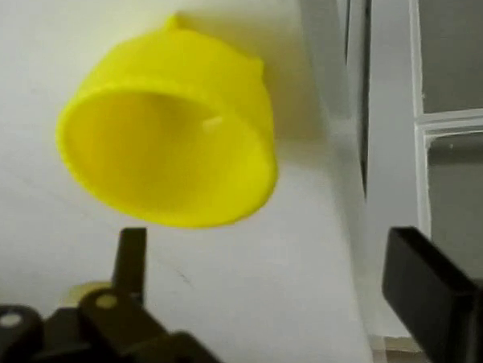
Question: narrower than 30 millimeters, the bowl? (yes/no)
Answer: No.

